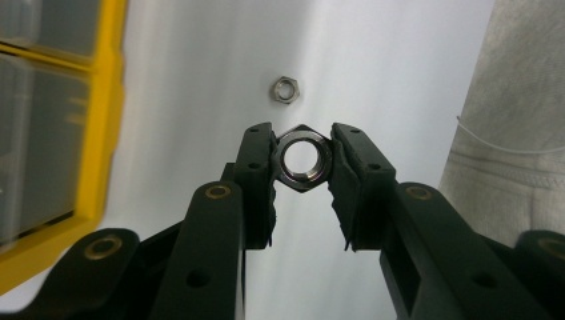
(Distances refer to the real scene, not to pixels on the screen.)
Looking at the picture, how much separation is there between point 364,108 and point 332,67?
0.04 metres

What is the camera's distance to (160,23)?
0.24 meters

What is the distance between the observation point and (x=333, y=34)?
23.8 cm

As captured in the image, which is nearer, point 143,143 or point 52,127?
point 52,127

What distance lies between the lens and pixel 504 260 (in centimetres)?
6.7

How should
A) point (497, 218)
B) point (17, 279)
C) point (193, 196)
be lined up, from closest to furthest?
point (193, 196) → point (17, 279) → point (497, 218)

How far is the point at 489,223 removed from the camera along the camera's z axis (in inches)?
9.81

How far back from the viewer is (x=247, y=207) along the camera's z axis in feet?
0.28

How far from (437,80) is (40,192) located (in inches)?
12.34

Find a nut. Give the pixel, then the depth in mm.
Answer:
(304, 159), 253 mm

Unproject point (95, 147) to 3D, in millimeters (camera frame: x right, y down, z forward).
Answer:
(-151, -10, 233)

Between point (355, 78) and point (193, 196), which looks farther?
point (355, 78)

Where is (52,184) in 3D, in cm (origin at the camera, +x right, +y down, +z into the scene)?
(-16.7, 1.8, 20.9)

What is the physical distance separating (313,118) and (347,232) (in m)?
0.17

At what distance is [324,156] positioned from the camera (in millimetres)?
108

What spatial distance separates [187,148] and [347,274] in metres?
0.18

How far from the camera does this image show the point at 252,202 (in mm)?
86

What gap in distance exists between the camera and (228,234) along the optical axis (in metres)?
0.06
